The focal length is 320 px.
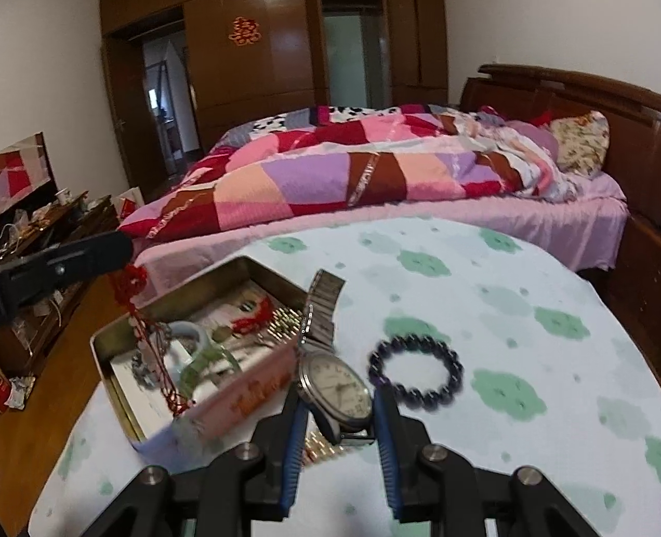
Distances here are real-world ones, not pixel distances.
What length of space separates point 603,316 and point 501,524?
1.145 ft

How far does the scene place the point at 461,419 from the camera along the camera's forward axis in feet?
0.69

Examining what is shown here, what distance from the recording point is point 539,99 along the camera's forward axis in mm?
1468

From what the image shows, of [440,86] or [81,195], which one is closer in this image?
[81,195]

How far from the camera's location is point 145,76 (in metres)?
3.02

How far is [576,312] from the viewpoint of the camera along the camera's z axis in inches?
10.95

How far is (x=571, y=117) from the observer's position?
116.7 centimetres

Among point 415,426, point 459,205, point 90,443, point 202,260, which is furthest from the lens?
point 459,205

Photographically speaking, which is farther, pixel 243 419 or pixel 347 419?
pixel 243 419

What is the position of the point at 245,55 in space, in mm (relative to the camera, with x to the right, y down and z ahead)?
(-835, -2144, 2558)

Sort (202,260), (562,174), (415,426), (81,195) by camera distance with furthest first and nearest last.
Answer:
(81,195)
(562,174)
(202,260)
(415,426)

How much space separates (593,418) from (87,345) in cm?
175.7

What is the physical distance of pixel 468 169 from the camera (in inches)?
39.15

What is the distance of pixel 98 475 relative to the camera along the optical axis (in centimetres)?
16.5

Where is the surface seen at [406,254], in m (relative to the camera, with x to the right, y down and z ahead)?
(0.097, -0.020, 0.403)

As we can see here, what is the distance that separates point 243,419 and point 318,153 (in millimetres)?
910

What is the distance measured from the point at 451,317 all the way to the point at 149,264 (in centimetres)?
83.5

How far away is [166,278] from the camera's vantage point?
846 mm

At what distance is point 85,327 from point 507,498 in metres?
1.84

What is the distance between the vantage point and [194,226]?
33.67 inches

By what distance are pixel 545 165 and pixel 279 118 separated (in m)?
1.57

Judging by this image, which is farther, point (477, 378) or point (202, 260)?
point (202, 260)

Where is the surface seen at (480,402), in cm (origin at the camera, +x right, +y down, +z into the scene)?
(12.2, 10.5, 22.0)
